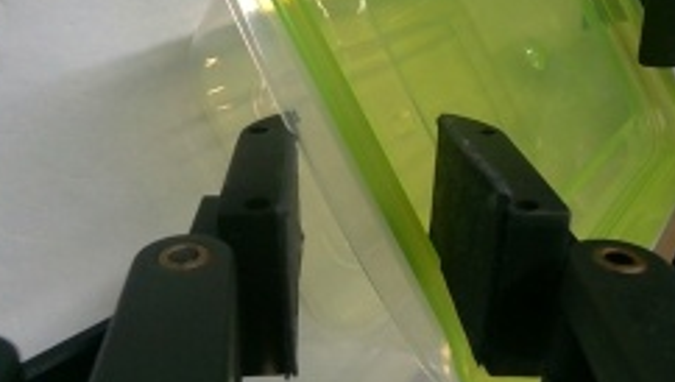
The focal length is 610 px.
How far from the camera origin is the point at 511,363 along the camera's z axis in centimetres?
7.7

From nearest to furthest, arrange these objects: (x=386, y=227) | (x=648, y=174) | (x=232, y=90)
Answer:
1. (x=386, y=227)
2. (x=232, y=90)
3. (x=648, y=174)

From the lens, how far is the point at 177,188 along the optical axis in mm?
130

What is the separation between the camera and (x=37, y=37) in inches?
4.72

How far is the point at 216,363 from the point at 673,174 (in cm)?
16.9

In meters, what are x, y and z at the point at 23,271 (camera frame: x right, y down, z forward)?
(-0.056, 0.014, 0.106)

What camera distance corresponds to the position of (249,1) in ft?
0.30

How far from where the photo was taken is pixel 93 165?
0.12 metres

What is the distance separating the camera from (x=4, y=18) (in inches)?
4.59

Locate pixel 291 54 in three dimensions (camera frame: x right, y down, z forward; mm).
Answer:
(-7, -21, 93)

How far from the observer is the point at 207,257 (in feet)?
0.22

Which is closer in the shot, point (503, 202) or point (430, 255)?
point (503, 202)

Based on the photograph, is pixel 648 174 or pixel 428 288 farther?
pixel 648 174

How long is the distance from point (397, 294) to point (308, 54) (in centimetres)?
4.0

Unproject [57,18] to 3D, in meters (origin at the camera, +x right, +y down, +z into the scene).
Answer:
(-0.058, -0.036, 0.124)

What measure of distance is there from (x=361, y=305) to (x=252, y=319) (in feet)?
0.25

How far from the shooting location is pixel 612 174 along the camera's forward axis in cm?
17.1

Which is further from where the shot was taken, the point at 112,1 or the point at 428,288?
the point at 112,1

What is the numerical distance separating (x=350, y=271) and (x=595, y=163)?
0.08 metres

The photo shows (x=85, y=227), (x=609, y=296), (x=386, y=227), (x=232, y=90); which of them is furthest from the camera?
(x=232, y=90)

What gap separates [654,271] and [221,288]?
45 millimetres

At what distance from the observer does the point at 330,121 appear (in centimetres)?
9.3

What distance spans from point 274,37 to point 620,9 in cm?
13.9
